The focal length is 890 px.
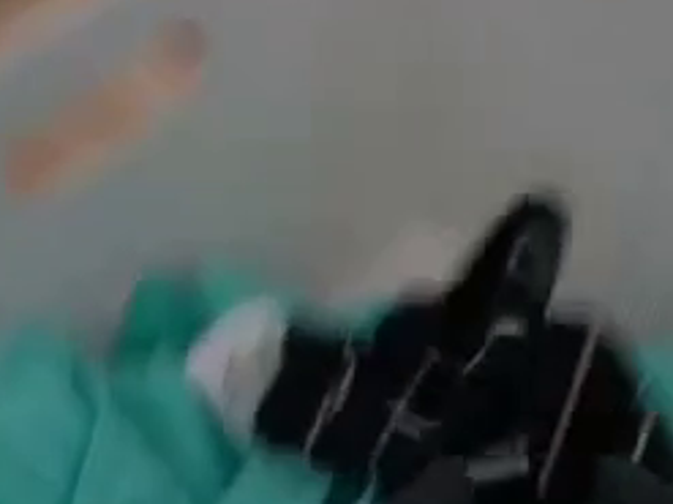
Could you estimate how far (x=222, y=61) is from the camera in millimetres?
310

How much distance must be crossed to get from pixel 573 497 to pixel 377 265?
0.233 meters

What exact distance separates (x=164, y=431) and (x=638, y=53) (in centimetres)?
20.2

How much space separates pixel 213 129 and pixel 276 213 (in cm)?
6.0

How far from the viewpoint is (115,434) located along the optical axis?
9.63 inches

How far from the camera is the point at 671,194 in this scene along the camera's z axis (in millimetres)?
330

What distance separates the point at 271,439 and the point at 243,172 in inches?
5.24

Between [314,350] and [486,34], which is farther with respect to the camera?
[486,34]

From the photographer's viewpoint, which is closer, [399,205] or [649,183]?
[649,183]

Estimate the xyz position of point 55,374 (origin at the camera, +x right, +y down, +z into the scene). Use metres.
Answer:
(-0.081, 0.036, 0.267)

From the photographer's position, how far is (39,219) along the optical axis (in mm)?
293

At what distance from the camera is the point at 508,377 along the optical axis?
240mm

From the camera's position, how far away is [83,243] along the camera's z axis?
0.312m

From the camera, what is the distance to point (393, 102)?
0.385 m

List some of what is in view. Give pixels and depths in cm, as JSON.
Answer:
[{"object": "dark striped garment", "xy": [442, 363], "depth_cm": 24.7}]

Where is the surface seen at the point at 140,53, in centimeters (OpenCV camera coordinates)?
(-5.8, -6.0, 28.6)

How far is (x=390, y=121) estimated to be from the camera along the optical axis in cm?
39.3

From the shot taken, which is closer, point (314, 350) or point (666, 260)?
point (314, 350)
